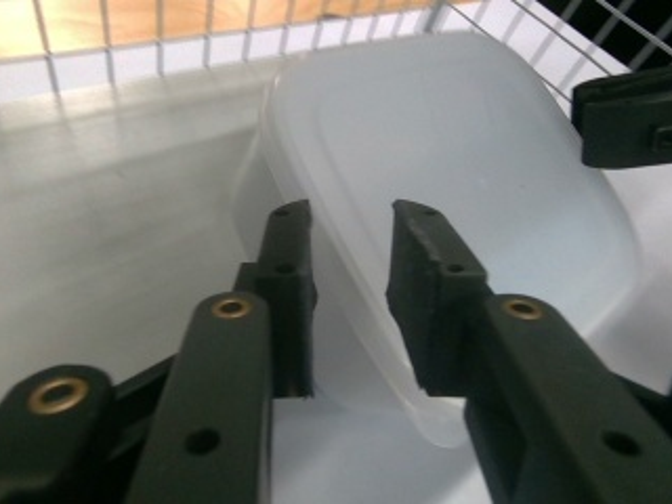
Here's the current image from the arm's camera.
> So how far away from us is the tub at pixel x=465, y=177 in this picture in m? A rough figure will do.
About 0.15 m.
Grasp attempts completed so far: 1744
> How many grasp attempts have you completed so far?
1744 grasp attempts
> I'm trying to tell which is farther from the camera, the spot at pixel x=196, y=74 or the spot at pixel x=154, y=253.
The spot at pixel x=196, y=74.
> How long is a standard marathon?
About 42.2 kilometres
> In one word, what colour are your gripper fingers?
Black
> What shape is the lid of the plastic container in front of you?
Rectangular with rounded corners
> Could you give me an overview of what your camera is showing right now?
A translucent whitish plastic container with a lid is sitting at a tilt on a smooth pale surface, with my dark gripper fingers in front of it. A wire mesh barrier runs behind it, and a light wooden surface shows beyond the mesh at the top.
